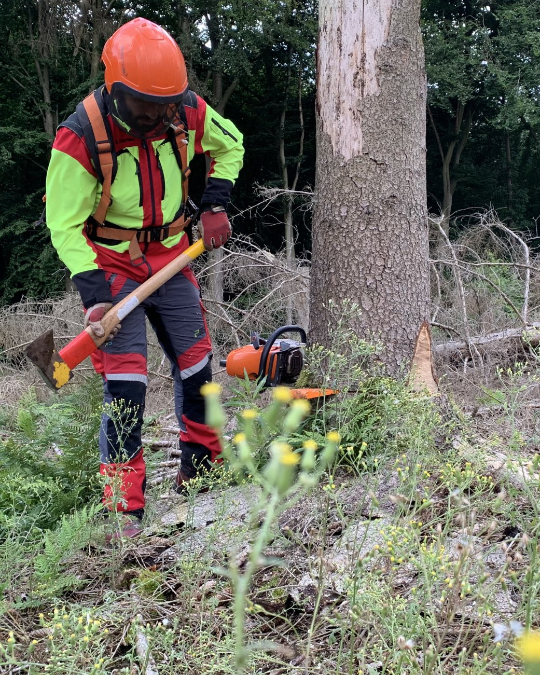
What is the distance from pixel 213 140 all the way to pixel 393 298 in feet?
4.42

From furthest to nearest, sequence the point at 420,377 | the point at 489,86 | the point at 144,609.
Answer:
the point at 489,86 > the point at 420,377 > the point at 144,609

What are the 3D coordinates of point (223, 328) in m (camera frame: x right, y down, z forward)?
(-0.52, -0.10, 6.14)

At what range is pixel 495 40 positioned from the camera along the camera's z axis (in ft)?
50.1

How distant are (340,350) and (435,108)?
1921 centimetres

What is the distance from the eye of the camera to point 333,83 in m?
3.12

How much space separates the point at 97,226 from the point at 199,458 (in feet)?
4.46

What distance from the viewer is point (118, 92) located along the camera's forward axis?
8.10 ft

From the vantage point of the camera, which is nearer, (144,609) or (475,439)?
(144,609)

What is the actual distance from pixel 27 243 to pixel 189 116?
12.6 meters

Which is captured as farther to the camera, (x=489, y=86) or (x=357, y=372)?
(x=489, y=86)

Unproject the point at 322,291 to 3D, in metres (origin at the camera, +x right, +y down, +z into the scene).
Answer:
(0.31, -0.27, 3.22)

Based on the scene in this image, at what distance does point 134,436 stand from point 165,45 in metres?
1.84

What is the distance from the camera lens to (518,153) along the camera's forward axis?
63.2 feet

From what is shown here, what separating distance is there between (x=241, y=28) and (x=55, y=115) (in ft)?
17.6

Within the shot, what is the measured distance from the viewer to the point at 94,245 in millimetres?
2783

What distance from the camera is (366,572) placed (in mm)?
1577

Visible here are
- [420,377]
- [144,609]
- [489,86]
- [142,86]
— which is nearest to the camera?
[144,609]

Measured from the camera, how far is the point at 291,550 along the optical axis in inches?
89.3

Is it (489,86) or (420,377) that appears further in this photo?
(489,86)

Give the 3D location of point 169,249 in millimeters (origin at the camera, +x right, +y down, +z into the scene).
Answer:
(-549, -478, 2980)

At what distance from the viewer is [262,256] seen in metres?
5.96

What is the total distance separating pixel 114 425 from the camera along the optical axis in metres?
2.40
